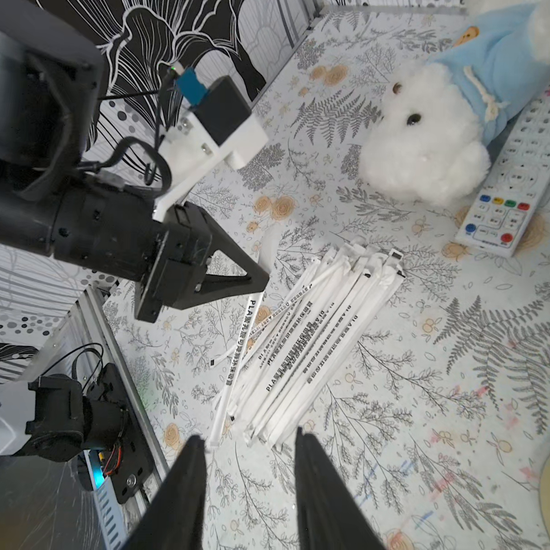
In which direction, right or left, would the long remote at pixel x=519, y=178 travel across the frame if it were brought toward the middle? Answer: left
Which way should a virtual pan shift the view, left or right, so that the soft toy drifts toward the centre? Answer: right
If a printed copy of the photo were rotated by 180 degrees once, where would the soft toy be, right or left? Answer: left
